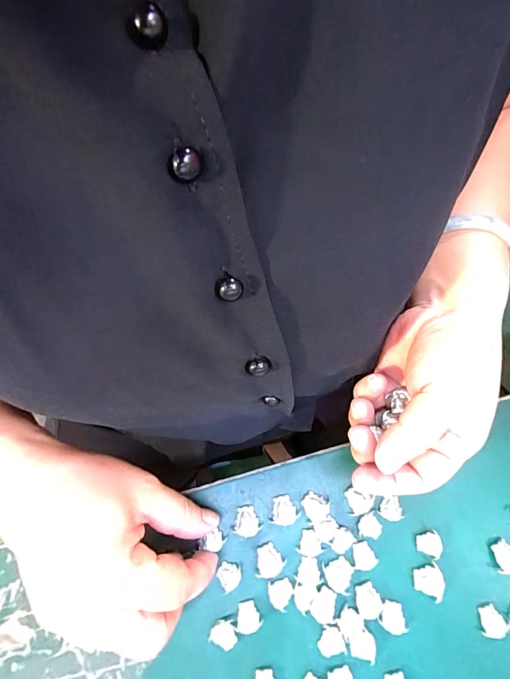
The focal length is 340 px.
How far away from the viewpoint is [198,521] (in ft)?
0.69

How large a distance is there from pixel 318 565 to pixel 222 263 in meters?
0.20

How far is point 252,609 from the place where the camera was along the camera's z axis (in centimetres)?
21.1

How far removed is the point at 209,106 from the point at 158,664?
0.28 metres

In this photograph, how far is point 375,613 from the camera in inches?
8.16

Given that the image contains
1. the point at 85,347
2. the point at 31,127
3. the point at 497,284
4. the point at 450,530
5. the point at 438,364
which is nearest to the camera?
the point at 31,127

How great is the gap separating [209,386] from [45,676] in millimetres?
199

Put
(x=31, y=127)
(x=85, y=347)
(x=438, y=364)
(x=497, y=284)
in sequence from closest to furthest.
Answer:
(x=31, y=127) < (x=85, y=347) < (x=438, y=364) < (x=497, y=284)

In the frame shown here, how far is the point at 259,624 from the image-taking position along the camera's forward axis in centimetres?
20.7

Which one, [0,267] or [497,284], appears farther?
[497,284]

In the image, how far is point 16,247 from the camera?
4.96 inches

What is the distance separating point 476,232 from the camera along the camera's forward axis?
207 mm

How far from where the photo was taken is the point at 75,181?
0.12m

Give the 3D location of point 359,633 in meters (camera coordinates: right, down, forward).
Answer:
(0.062, 0.172, 0.205)

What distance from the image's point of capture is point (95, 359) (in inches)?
5.92

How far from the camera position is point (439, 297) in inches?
7.94

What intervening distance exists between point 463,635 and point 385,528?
6.9 centimetres

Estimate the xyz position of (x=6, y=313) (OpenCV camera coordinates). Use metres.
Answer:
(-0.096, -0.010, 0.137)

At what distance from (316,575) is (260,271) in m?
0.19

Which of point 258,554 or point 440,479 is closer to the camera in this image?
point 440,479

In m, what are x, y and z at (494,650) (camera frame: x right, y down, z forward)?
(0.141, 0.181, 0.201)

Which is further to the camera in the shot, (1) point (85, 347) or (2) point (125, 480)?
(2) point (125, 480)

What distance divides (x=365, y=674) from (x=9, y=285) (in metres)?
0.27
